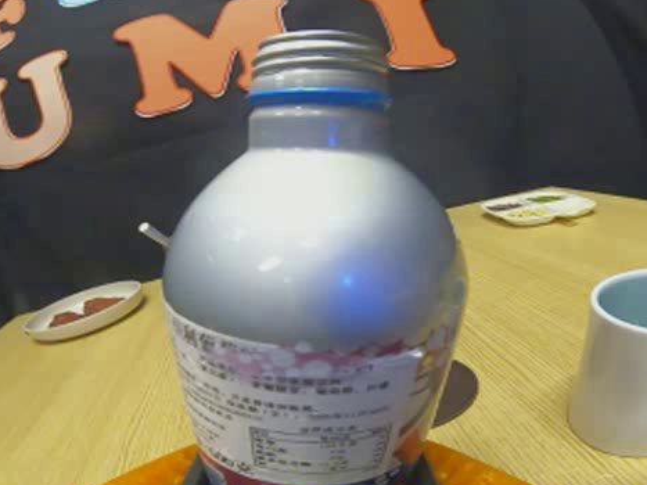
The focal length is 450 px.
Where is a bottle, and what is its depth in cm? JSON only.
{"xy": [317, 273], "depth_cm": 7.4}
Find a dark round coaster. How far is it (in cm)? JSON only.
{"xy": [459, 384], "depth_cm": 23.9}
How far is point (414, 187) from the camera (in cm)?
8.6
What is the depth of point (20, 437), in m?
0.319
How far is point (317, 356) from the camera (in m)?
0.077
